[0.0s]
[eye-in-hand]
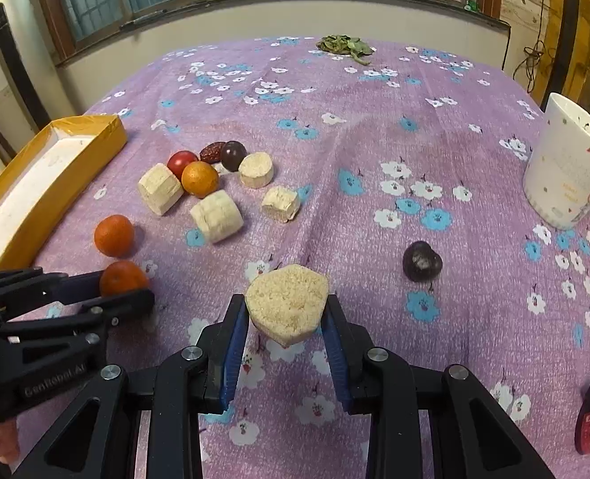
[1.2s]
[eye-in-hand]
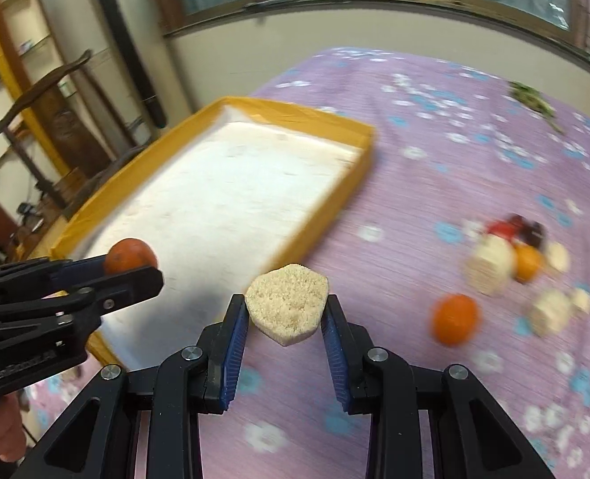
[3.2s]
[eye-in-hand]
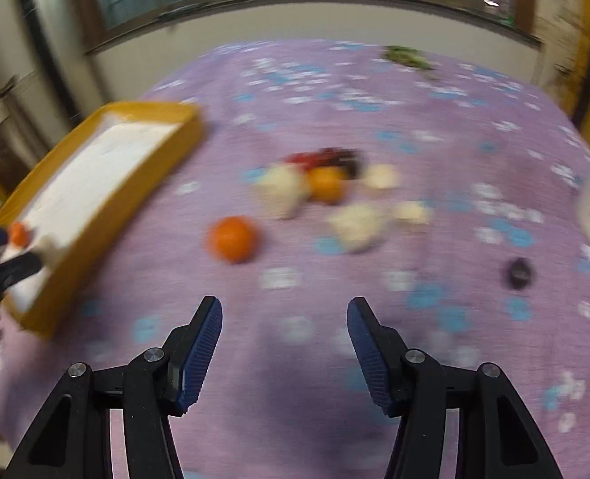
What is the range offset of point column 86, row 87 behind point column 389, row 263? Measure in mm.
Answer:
By about 1028 mm.
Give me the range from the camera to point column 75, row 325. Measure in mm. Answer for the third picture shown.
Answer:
170 mm from the camera.
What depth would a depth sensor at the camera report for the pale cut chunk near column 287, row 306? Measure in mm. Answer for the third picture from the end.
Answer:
It's about 101 mm away.
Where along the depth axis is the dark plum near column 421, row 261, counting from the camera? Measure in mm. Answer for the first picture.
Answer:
Estimated at 153 mm.
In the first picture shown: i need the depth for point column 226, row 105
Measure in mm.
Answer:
About 315 mm.
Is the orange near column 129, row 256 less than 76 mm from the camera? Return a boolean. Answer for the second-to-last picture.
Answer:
false
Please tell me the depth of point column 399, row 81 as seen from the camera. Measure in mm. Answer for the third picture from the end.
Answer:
I'd estimate 340 mm.
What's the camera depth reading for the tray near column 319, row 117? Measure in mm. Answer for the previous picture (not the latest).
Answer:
It's about 283 mm away.
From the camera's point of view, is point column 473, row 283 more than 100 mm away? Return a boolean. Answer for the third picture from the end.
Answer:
true
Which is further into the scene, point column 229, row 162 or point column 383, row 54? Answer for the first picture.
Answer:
point column 383, row 54
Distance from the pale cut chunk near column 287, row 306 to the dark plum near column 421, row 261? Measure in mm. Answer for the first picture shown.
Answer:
Straight line: 96 mm.
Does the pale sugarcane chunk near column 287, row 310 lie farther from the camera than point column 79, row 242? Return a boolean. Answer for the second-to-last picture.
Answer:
false
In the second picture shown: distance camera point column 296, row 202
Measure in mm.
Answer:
Approximately 256 mm.
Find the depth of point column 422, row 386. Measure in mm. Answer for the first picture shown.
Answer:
About 67 mm.
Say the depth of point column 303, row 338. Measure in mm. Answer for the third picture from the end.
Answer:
I'd say 98 mm.
